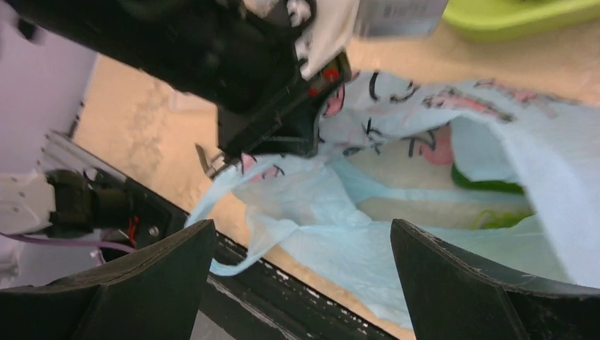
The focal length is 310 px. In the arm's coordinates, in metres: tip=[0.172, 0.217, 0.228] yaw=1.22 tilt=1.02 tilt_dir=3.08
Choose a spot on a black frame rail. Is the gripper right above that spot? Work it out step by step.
Black frame rail: at (318, 297)
Spot straight below the gripper: (376, 222)
Error right in the image ≈ -0.083 m
Error up in the image ≈ -0.090 m
Image right, in the arm's axes = (cos(yaw), sin(yaw)) = (cos(1.22), sin(1.22)) = (0.344, 0.939)
Image up, in the arm's axes = (-sin(yaw), cos(yaw)) = (-0.939, 0.344)
Move = error right × image right + error up × image up = -0.083 × (0.344, 0.939) + (-0.090) × (-0.939, 0.344) = (0.056, -0.109) m
Goal = tip + move = (0.172, 0.217) + (0.056, -0.109) = (0.228, 0.108) m
Length of the move = √(0.056² + (-0.109)²) = 0.123 m
Lined up (within 0.02 m)? 0.123 ≥ 0.02, so no
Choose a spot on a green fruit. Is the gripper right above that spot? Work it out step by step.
Green fruit: at (487, 186)
Spot straight below the gripper: (376, 222)
Error right in the image ≈ 0.102 m
Error up in the image ≈ 0.034 m
Image right, in the arm's axes = (cos(yaw), sin(yaw)) = (cos(1.22), sin(1.22)) = (0.344, 0.939)
Image up, in the arm's axes = (-sin(yaw), cos(yaw)) = (-0.939, 0.344)
Move = error right × image right + error up × image up = 0.102 × (0.344, 0.939) + 0.034 × (-0.939, 0.344) = (0.003, 0.107) m
Goal = tip + move = (0.172, 0.217) + (0.003, 0.107) = (0.175, 0.324) m
Length of the move = √(0.003² + 0.107²) = 0.107 m
Lined up (within 0.02 m)? 0.107 ≥ 0.02, so no
